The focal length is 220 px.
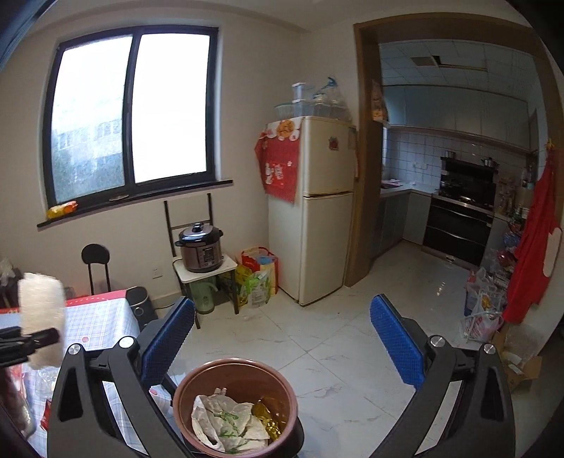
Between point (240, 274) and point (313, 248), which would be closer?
point (313, 248)

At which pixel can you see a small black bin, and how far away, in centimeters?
[141,306], 117.1 centimeters

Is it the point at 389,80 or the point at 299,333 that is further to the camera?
the point at 389,80

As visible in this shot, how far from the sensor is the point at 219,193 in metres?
1.570

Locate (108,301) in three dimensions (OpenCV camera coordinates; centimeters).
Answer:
(-57.6, 22.4, 52.9)

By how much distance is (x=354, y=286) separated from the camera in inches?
72.52

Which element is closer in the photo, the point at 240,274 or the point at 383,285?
the point at 240,274

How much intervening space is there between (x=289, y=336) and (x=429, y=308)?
1.217 meters

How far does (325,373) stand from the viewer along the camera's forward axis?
103.3 centimetres

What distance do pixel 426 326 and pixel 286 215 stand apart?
138.5 centimetres

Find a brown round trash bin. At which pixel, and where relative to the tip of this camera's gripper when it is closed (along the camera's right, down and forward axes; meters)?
[234, 404], offset (-0.120, 0.398, 0.287)

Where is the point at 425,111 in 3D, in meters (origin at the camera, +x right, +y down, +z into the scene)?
(1.967, -1.661, 2.097)

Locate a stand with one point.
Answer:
(228,267)

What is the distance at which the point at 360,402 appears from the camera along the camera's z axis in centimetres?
82.5

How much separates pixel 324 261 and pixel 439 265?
1.686 m

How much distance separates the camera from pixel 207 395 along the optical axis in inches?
15.36

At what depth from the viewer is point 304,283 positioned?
151.8cm

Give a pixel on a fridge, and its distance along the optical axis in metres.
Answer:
(321, 211), 1.382 metres

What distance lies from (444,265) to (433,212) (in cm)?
66.9

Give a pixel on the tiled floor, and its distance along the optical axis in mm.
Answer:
[437, 305], 1464 mm

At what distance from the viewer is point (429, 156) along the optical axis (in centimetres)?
246.7

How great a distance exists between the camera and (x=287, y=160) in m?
1.360
